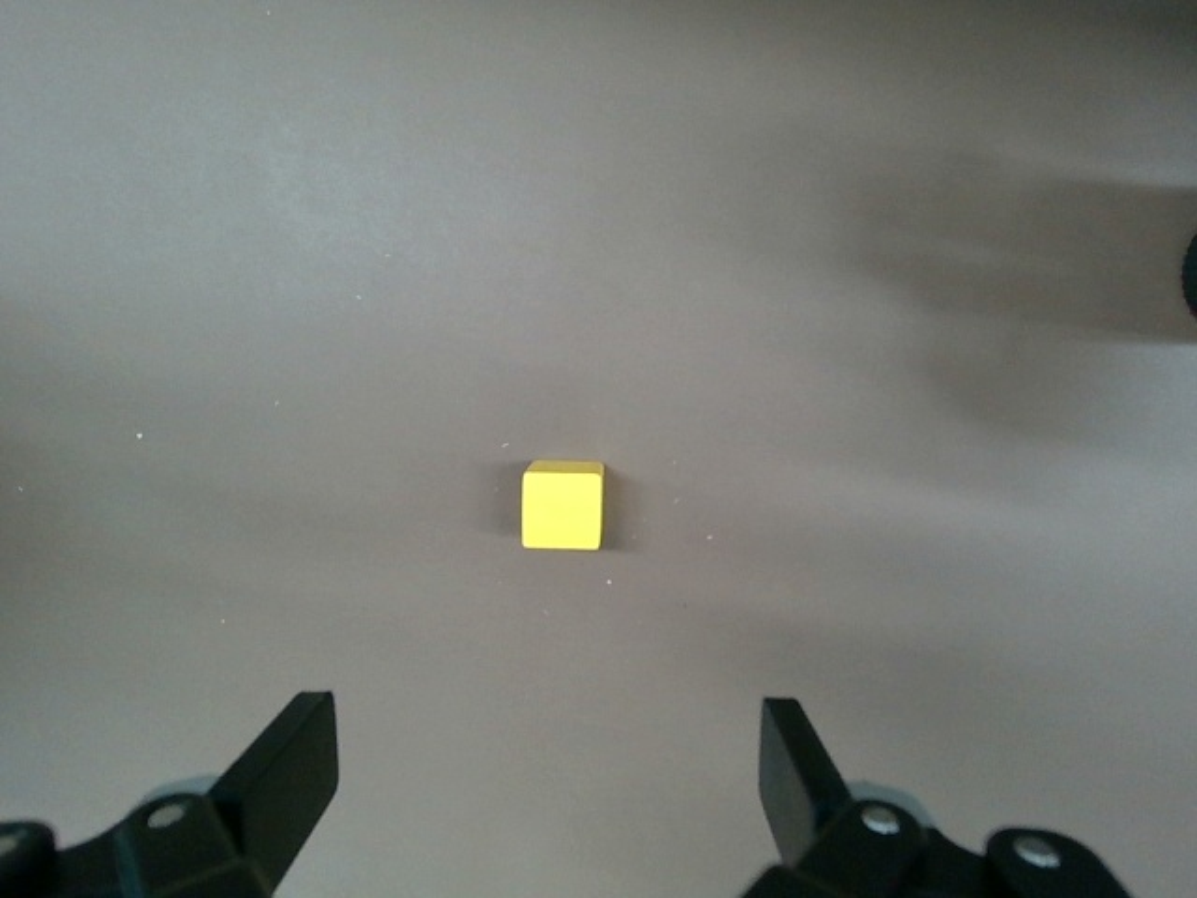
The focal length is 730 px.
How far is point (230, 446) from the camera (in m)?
0.514
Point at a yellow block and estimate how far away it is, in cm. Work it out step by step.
Pixel: (563, 491)
Edge pixels: (522, 505), (601, 505)
Size in pixels = 601 - 522 = 79 px
Physical size: about 4.9 cm
Depth = focal length * physical size / size in pixels = 730 * 4.9 / 79 = 45.3 cm
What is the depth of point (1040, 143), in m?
0.454
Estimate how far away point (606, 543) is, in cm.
51.0
